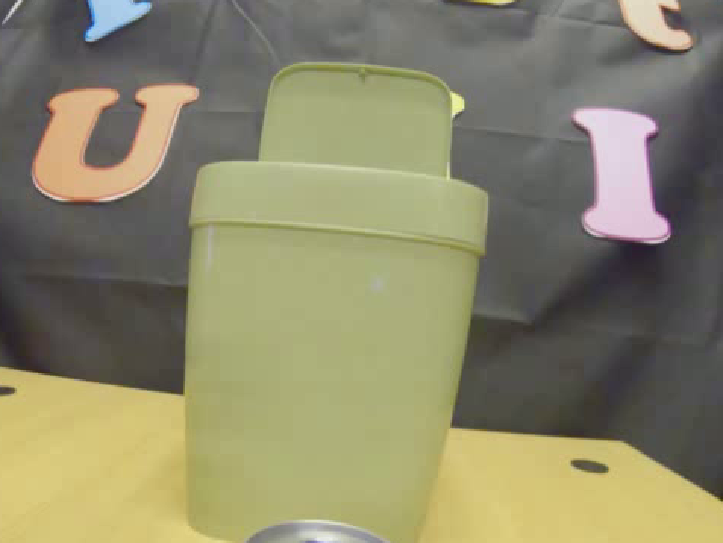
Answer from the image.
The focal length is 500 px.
How far does the surface at (660, 334) lie from the point of view of this shot in m? Just the number. -> 0.734
closer to camera: the surface at (702, 342) or the surface at (246, 405)? -> surface at (246, 405)
Q: distance between the surface at (246, 405) and the surface at (660, 334) in m? Just the number. -> 0.745
Is the surface at (150, 94) set back farther from the camera than the surface at (632, 323)? -> yes
Tell me the distance between the camera and the surface at (429, 72). (Unit: m) Just the number. -> 0.875
The surface at (472, 100) is how far from the camera in m? Just the number. -> 0.858
